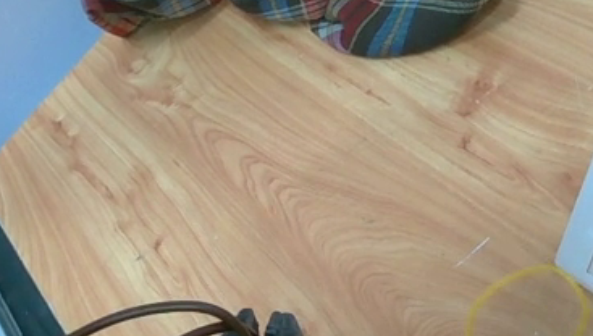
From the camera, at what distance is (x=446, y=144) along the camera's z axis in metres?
0.395

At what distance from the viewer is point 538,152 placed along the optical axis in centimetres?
36.7

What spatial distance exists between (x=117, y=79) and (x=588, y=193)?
39.4 centimetres

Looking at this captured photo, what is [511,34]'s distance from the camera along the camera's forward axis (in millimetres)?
411

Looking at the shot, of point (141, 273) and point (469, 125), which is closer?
point (469, 125)

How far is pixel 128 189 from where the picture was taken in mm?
499

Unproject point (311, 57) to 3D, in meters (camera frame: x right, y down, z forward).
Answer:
(0.010, -0.073, 0.476)

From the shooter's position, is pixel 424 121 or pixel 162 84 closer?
pixel 424 121

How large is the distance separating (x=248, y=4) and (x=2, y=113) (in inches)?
10.97

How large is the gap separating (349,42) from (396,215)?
0.125 m

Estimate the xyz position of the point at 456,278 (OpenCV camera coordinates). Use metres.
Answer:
(0.082, 0.057, 0.352)

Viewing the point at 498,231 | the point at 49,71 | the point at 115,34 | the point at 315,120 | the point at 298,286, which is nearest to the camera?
the point at 498,231

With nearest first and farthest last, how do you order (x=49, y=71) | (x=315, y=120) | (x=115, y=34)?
1. (x=315, y=120)
2. (x=115, y=34)
3. (x=49, y=71)

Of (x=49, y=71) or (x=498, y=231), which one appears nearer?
(x=498, y=231)

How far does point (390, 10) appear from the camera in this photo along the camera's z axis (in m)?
0.439

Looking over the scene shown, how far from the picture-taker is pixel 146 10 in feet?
1.747

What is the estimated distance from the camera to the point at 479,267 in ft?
1.147

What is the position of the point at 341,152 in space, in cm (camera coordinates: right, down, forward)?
(2.8, -0.9, 42.6)

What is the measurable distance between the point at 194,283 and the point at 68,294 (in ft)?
0.351

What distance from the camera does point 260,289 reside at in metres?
0.403

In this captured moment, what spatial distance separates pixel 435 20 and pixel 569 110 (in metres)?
0.097

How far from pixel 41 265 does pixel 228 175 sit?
0.535ft

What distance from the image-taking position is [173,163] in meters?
0.489
